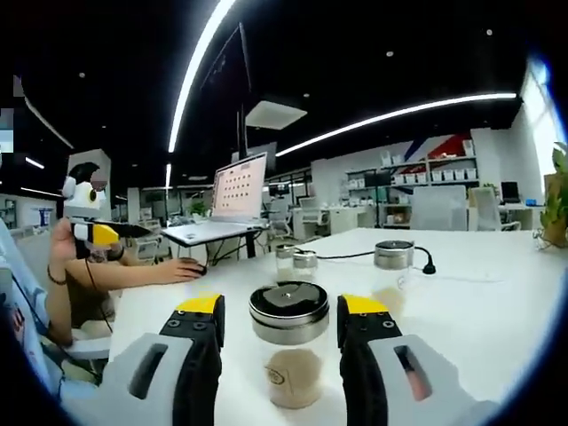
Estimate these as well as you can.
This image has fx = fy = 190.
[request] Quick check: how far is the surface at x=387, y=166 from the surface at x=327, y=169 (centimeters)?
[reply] Somewhere around 194.2 centimeters.
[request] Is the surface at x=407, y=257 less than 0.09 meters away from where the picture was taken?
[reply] nope
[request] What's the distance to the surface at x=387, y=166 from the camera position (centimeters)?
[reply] Looks like 442.3 centimeters.
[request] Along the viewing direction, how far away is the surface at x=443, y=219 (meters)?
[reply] 0.944 meters or so.
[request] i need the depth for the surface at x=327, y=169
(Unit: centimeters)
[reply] Maybe 572.0 centimeters.
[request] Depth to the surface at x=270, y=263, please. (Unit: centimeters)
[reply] Its depth is about 58.4 centimeters.
